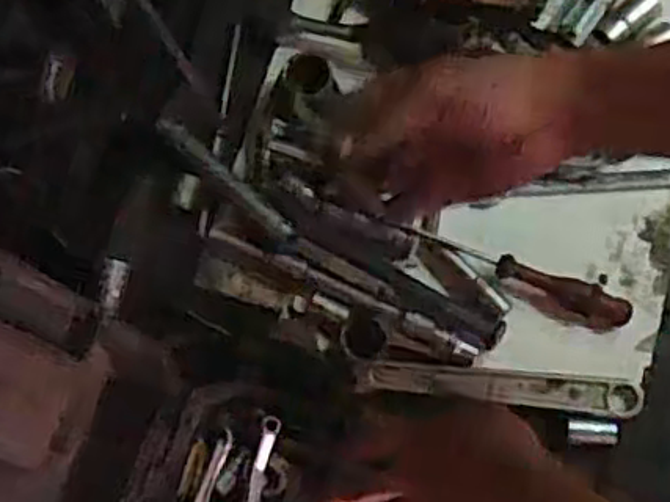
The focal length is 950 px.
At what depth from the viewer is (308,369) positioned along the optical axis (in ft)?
2.374

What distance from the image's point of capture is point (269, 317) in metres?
0.741

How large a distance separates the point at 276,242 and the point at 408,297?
0.367 ft

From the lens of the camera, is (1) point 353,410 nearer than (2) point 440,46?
Yes

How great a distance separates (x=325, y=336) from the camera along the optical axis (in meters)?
0.730

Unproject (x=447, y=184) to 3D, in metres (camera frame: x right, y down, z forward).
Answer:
(0.064, -0.038, 0.535)

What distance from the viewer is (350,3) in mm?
802

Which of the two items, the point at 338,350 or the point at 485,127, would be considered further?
the point at 338,350

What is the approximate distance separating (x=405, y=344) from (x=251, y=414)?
12.8cm

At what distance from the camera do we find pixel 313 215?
2.461 feet

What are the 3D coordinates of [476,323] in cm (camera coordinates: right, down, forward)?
(10.9, 5.6, 72.7)

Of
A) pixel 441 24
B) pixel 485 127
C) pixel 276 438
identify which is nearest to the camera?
pixel 485 127

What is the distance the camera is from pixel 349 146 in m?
0.492

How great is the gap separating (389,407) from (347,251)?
126mm

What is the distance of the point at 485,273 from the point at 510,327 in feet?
0.150

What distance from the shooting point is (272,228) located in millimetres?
744

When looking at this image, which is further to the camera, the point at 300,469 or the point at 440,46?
the point at 440,46

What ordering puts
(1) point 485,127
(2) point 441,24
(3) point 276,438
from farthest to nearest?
(2) point 441,24
(3) point 276,438
(1) point 485,127

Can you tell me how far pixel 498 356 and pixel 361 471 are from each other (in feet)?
0.457

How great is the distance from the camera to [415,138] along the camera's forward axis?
19.54 inches

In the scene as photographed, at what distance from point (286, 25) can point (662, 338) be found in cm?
39.8

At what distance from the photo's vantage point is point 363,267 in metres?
0.739

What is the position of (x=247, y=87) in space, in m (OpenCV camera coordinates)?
(-0.072, -0.135, 0.781)
